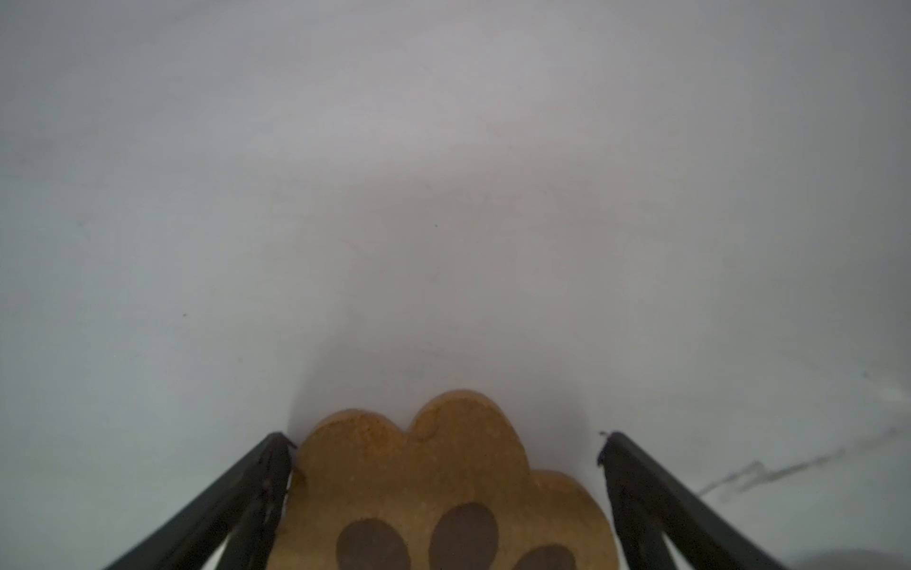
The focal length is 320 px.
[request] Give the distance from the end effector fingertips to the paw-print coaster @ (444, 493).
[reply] roughly 1 centimetre
